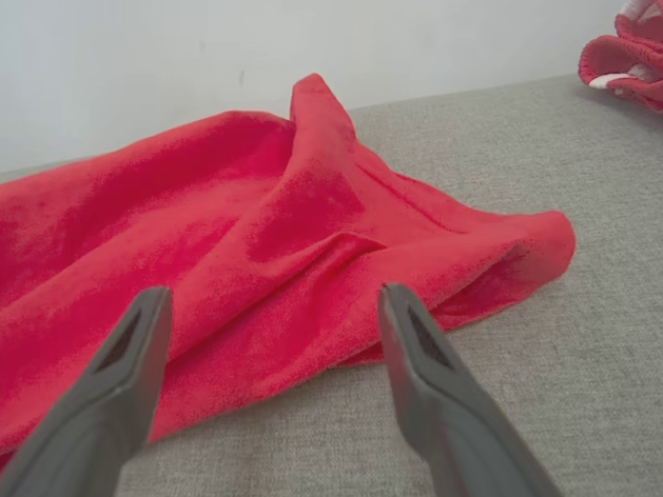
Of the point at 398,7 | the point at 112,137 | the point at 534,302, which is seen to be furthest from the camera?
the point at 112,137

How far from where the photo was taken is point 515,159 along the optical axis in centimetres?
28.0

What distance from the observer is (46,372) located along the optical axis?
0.175 meters

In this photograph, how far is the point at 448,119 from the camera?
343 millimetres

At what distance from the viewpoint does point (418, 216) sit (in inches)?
9.22

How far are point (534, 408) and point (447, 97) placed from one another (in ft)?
0.932

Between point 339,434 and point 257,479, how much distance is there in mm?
29

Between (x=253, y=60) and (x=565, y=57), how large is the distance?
306 millimetres

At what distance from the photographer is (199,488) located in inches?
5.84

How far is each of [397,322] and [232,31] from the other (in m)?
0.488

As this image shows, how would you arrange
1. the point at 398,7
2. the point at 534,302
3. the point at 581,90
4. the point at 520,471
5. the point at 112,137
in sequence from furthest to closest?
1. the point at 112,137
2. the point at 398,7
3. the point at 581,90
4. the point at 534,302
5. the point at 520,471

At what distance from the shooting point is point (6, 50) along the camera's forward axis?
1.719 feet

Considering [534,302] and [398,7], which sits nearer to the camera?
[534,302]

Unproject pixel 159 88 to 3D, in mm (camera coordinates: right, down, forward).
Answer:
(-181, -169, 547)

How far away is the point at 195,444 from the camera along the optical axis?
16.1 centimetres

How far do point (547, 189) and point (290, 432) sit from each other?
0.558ft

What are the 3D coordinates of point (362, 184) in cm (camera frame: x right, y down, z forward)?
(1.4, -2.8, 23.5)

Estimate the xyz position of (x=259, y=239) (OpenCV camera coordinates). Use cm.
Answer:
(-2.6, -0.3, 18.9)

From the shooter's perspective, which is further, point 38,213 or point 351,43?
point 351,43

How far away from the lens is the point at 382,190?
0.244 meters

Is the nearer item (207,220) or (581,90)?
(207,220)

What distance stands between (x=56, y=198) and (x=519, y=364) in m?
0.190

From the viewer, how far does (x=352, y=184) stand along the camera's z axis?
223 millimetres
